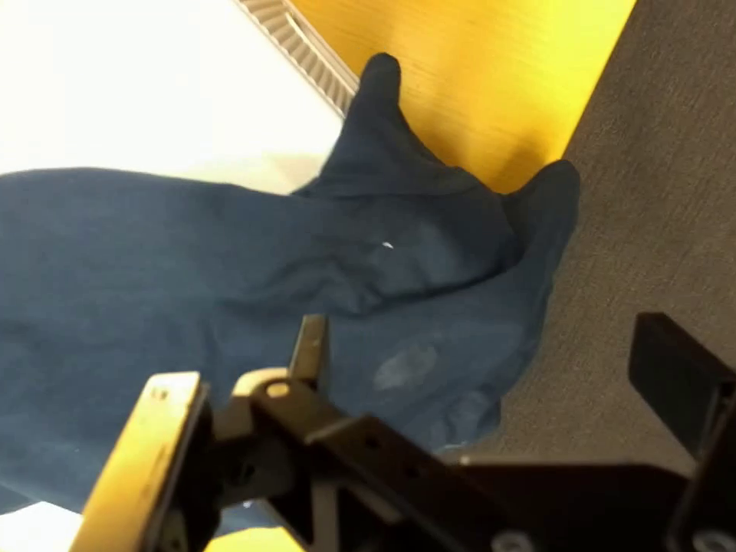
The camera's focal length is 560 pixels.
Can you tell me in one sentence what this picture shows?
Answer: A robot gripper hovers over a rumpled dark blue piece of cloth that lies partly on a white surface, with a yellow wood-like surface and a grey-brown textured area beside it.
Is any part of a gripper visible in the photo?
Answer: Yes, along the bottom and right.
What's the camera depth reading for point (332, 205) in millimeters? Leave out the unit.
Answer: 283
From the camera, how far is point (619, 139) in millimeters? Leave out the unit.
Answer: 1200
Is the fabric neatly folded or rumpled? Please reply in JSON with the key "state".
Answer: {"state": "rumpled"}
